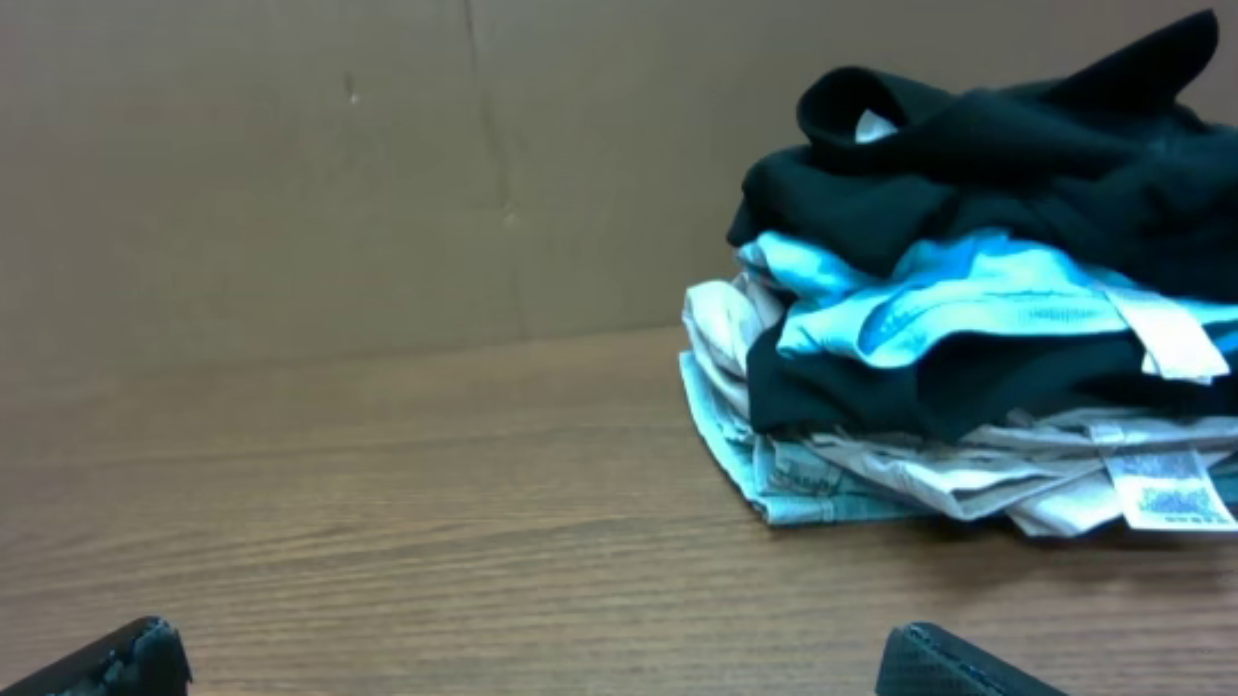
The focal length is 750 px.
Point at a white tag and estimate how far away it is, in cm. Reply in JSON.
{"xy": [1161, 479], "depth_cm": 30.0}
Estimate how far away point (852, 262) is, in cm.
33.3
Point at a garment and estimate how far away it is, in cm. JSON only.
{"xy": [982, 285], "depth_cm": 30.3}
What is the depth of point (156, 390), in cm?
69.5
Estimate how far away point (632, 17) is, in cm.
50.6
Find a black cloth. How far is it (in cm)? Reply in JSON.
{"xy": [1074, 161], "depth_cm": 30.1}
